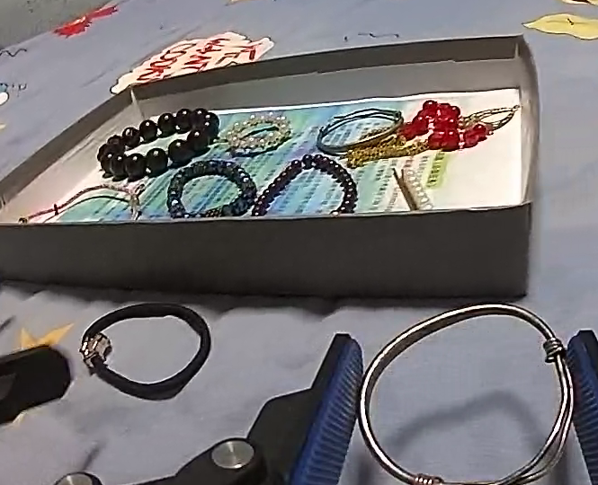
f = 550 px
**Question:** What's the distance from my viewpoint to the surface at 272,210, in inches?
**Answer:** Around 10.3 in.

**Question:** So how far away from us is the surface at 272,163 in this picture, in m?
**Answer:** Around 0.307 m.

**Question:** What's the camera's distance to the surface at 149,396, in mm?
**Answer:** Around 187 mm.

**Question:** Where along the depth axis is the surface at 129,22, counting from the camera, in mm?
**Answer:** Around 750 mm.

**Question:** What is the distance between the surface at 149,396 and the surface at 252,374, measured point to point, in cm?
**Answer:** Around 4.0 cm.

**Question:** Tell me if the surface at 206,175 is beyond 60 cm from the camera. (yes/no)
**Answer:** No.

